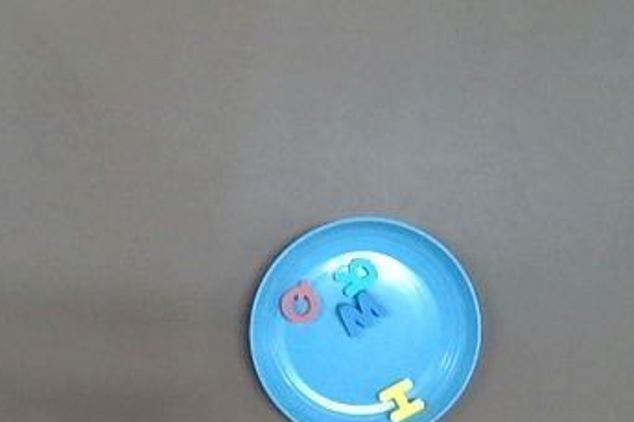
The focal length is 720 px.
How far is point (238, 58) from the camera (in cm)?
60.8
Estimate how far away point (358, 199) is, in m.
0.619
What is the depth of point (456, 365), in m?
0.616
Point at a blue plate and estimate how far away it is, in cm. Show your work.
Position in the image: (367, 328)
Edges: (251, 331), (480, 331)
Span in the image = 480 − 251 = 229 px
Real span ≈ 19.5 cm
Depth = focal length × real span ÷ span in the image = 720 × 19.5 ÷ 229 = 61.3 cm
